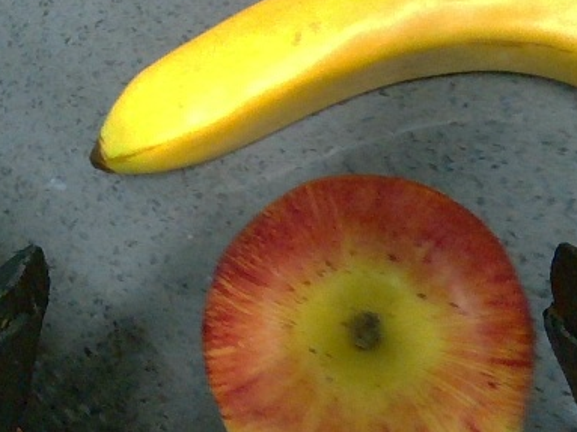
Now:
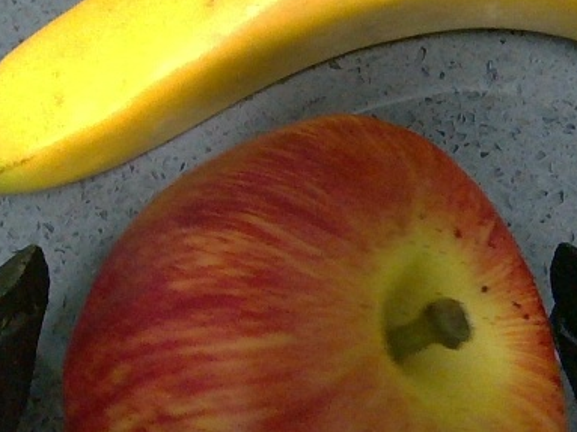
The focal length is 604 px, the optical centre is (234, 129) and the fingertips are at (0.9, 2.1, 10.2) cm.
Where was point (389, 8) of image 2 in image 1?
[426, 53]
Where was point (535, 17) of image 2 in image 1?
[538, 65]
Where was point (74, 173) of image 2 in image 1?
[183, 162]
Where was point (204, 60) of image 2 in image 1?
[287, 84]
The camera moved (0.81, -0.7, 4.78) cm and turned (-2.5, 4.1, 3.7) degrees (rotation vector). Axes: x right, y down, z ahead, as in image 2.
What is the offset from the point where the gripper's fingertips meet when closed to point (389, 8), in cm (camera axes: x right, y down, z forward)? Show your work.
Same point in image 1: (426, 53)
Lens distortion: small
Corrected for the turn = (426, 53) rotated by (2.5, -4.1, -3.7) degrees = (375, 17)
Shift in x = 375 - 389 = -14 px
Pixels from centre = 375 - 234 = 141 px
Depth = (focal length * move right - pixels from centre * move ahead) / shift = (604 * 0.81 - 141 * 4.78) / (-14) = (489.24 - 673.98) / (-14) = -184.74 / (-14) = 13.2 cm
Right of the camera = (x - centre x) * depth / focal length = (389 - 234) * 13.2 / 604 = 3.4 cm
Down from the camera = (y - centre y) * depth / focal length = (8 - 129) * 13.2 / 604 = -2.6 cm
From the fingertips = (right, down, depth) - fingertips = (3.4, -2.6, 13.2) - (0.9, 2.1, 10.2) = (2.5, -4.7, 3.0) cm
Between the fingers? no
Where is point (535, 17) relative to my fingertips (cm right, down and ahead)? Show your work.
Same point in image 1: (538, 65)
Lens distortion: small
Corrected for the turn = (538, 65) rotated by (2.5, -4.1, -3.7) degrees = (482, 23)
Shift in x = 482 - 535 = -53 px
Pixels from centre = 482 - 234 = 248 px
Depth = (focal length * move right - pixels from centre * move ahead) / shift = (604 * 0.81 - 248 * 4.78) / (-53) = (489.24 - 1185.44) / (-53) = -696.2 / (-53) = 13.1 cm
Right of the camera = (x - centre x) * depth / focal length = (535 - 234) * 13.1 / 604 = 6.5 cm
Down from the camera = (y - centre y) * depth / focal length = (17 - 129) * 13.1 / 604 = -2.4 cm
From the fingertips = (right, down, depth) - fingertips = (6.5, -2.4, 13.1) - (0.9, 2.1, 10.2) = (5.6, -4.5, 2.9) cm
Between the fingers? no
